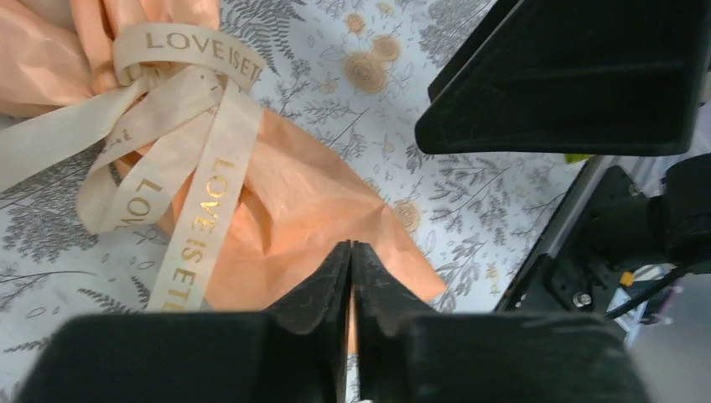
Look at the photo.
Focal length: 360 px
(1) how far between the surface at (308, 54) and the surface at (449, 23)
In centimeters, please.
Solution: 18.1 cm
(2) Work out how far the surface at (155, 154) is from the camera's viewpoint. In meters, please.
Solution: 0.186 m
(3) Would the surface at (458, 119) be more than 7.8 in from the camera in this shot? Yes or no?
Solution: no
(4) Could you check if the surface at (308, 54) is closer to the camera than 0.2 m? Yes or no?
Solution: no
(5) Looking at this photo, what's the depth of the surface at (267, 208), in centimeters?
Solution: 21.2 cm
